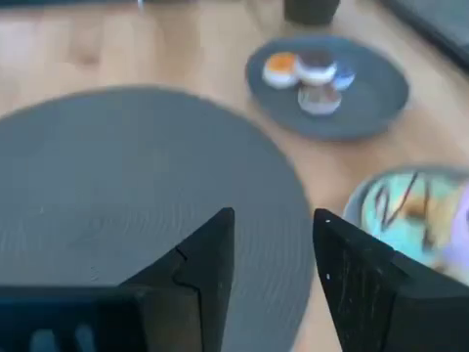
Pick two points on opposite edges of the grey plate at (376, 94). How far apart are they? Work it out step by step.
True span ≈ 19.1 cm
Opposite edges: (250, 88), (407, 88)
Apparent span = 407 − 250 = 157 px
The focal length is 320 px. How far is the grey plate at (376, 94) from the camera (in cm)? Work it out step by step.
Distance from the camera = focal length × true span ÷ apparent span = 320 × 19.1 ÷ 157 = 38.9 cm
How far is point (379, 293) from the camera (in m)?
0.064
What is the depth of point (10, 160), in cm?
31.0
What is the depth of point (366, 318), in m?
0.069
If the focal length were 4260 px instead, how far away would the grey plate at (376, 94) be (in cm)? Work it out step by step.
Distance from the camera = focal length × true span ÷ apparent span = 4260 × 19.1 ÷ 157 = 518.3 cm
